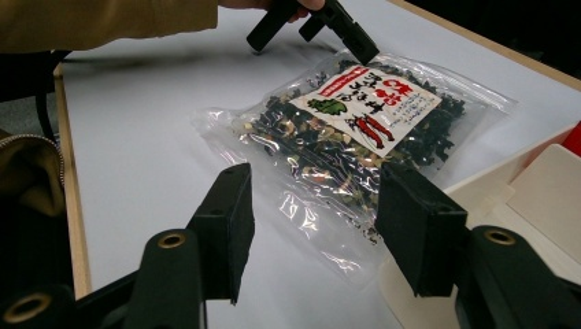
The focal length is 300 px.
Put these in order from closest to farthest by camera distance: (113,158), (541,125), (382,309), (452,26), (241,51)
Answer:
1. (382,309)
2. (113,158)
3. (541,125)
4. (241,51)
5. (452,26)

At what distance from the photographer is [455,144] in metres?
0.256

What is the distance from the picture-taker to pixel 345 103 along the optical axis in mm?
276

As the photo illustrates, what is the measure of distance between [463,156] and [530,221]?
0.076 m

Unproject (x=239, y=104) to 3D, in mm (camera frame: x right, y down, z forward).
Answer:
(-53, -63, 313)

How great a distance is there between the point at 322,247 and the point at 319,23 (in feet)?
0.965

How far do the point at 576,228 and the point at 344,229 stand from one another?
5.69 inches

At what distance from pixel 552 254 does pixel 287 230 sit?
180 mm

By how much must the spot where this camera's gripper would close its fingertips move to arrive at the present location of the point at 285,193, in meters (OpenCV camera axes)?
(-0.012, 0.015, 0.109)

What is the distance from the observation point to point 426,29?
445 mm

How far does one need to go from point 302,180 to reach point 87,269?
15.7 cm

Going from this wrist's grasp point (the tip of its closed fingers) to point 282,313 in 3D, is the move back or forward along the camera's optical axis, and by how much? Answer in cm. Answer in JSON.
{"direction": "forward", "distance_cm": 6.4}

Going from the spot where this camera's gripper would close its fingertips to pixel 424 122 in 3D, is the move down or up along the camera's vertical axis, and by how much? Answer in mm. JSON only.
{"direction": "up", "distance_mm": 45}

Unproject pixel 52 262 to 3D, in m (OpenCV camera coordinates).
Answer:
(-0.194, 0.080, 0.242)

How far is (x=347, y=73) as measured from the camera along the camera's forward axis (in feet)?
1.051

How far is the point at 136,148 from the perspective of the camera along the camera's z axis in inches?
10.58

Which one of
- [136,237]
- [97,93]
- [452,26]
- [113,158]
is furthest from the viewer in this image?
[452,26]

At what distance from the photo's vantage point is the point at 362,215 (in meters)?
0.205

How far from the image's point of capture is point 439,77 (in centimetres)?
33.4

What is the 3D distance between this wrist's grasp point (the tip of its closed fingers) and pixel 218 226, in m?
0.050

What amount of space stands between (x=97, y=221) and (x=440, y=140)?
282 mm

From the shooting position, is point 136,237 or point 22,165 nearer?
point 136,237

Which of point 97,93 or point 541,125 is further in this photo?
point 97,93

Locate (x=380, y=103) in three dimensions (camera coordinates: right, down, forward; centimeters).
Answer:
(8.5, -5.8, 28.0)

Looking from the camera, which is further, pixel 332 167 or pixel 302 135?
pixel 302 135

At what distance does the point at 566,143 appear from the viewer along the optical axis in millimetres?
211

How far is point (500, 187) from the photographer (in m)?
0.207
